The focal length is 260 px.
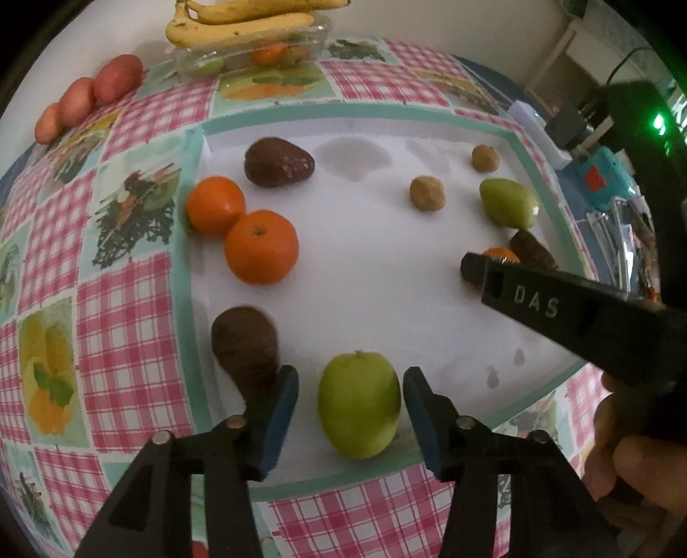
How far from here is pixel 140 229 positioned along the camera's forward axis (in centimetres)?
13.7

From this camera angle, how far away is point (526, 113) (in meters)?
0.232

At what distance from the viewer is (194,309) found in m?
0.121

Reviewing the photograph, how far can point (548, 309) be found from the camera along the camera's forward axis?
0.060 m

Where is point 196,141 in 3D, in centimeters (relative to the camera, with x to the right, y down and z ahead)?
(-10.1, -10.7, 13.1)

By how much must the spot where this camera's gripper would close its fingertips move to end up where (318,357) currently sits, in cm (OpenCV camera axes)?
(-1.5, -0.5, 0.6)

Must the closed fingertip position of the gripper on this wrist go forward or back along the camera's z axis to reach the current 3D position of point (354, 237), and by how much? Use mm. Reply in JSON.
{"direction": "forward", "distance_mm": 26}

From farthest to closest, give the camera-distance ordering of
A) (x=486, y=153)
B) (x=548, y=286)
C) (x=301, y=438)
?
(x=486, y=153) → (x=301, y=438) → (x=548, y=286)

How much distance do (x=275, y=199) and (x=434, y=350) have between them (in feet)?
0.443

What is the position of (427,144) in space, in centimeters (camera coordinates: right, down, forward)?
(6.9, -13.6, 19.1)

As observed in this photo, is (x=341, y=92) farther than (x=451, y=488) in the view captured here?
Yes

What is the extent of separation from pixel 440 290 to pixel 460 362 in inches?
1.85

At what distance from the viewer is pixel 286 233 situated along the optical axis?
12.1 cm

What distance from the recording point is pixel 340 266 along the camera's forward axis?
150 mm

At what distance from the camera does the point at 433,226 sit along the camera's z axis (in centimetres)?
16.9

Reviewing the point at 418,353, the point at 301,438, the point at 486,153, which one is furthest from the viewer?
the point at 486,153

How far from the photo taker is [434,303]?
155 millimetres

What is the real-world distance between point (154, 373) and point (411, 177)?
0.216 metres

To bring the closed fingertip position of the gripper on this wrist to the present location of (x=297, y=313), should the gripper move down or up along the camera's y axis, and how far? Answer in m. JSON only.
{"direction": "up", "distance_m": 0.029}

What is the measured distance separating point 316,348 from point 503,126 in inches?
12.86

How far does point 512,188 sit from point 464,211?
0.044 meters

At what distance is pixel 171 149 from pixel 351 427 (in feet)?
0.770

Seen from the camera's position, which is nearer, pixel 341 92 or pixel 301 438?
pixel 301 438

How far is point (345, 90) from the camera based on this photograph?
0.629 ft

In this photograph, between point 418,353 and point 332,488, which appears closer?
point 332,488

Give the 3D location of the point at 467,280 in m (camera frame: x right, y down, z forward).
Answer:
(0.077, -0.014, 0.156)

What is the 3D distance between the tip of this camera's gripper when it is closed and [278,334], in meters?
0.041
